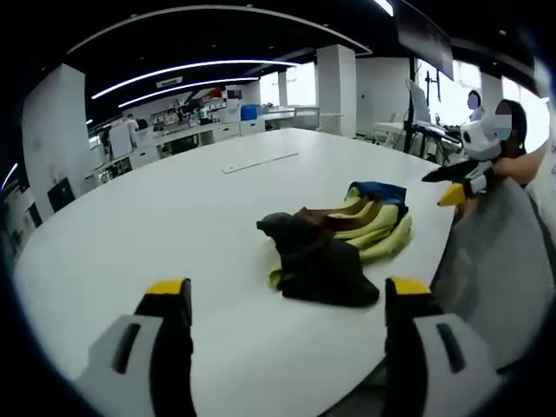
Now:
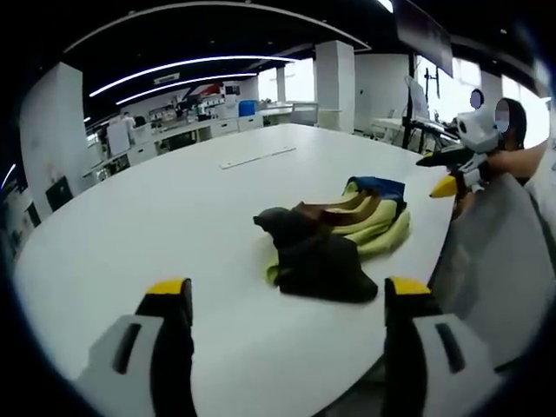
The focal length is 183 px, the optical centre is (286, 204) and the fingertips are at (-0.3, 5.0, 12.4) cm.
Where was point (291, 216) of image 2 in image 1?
[294, 221]
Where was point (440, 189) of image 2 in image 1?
[448, 197]
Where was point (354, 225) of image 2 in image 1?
[355, 230]
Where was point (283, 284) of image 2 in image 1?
[286, 289]
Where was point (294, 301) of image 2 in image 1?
[296, 305]
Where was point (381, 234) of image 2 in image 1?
[383, 238]
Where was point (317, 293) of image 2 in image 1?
[319, 297]
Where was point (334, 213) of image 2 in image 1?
[336, 218]
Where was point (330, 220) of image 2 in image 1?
[332, 225]
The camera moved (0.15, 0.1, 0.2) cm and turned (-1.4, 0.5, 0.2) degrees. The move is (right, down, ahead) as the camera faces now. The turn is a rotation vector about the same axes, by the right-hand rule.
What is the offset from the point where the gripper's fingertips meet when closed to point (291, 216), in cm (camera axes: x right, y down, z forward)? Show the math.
Same point in image 1: (294, 221)
Lens distortion: small
Corrected for the turn = (294, 221) rotated by (1.4, -0.5, -0.2) degrees = (292, 216)
Parallax in x = 292 - 291 = 1 px, too small to triangulate
Depth ≈ 22.7 cm
Right of the camera = (x - centre x) * depth / focal length = (291 - 286) * 22.7 / 183 = 0.6 cm
Down from the camera = (y - centre y) * depth / focal length = (216 - 204) * 22.7 / 183 = 1.5 cm
From the fingertips = (right, down, depth) - fingertips = (0.6, 1.5, 22.7) - (-0.3, 5.0, 12.4) = (0.9, -3.5, 10.3) cm
Between the fingers? no
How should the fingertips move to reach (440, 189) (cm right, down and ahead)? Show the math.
Same point in image 1: (448, 197)
Lens distortion: too large to triangulate
Depth ≈ 20.0 cm
Right of the camera ≈ 23.1 cm
Down from the camera ≈ -2.2 cm
From the fingertips = (right, down, depth) - fingertips = (23.1, -2.2, 20.0) - (-0.3, 5.0, 12.4) = (23.4, -7.2, 7.6) cm
Between the fingers? no
